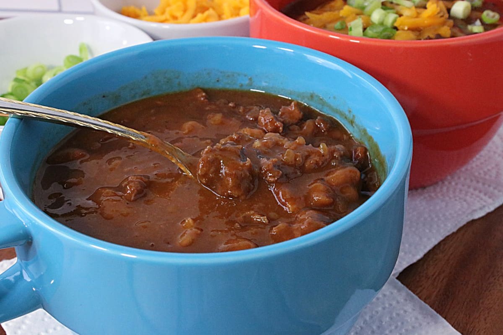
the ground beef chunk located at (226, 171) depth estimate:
26.5 cm
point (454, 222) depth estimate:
33.0 cm
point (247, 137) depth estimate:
29.3 cm
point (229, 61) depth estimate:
32.0 cm
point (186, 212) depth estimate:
26.2 cm
